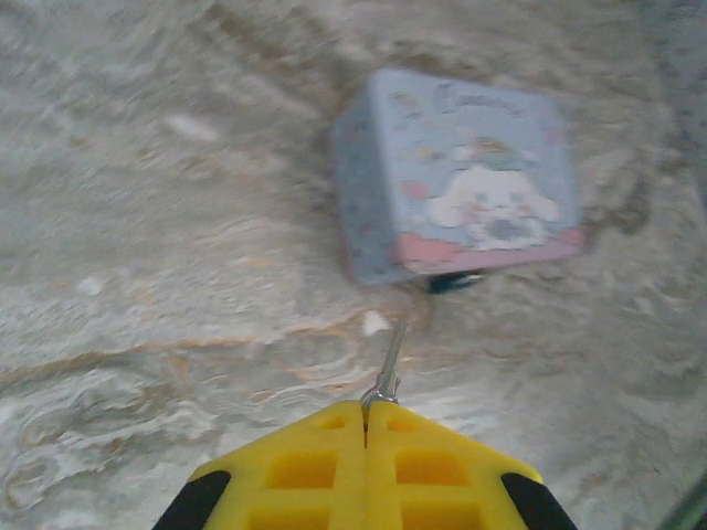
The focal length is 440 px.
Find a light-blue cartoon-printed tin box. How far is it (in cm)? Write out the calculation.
Position in the image: (455, 181)
Endpoints: (441, 78), (468, 270)
Size in the image = √((468 − 441)² + (270 − 78)²) = 194 px
Actual size ≈ 12.8 cm
Distance = focal length × actual size ÷ size in the image = 440 × 12.8 ÷ 194 = 29.0 cm
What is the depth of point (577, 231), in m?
0.33
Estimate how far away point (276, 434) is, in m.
0.08
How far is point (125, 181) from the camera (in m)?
0.25
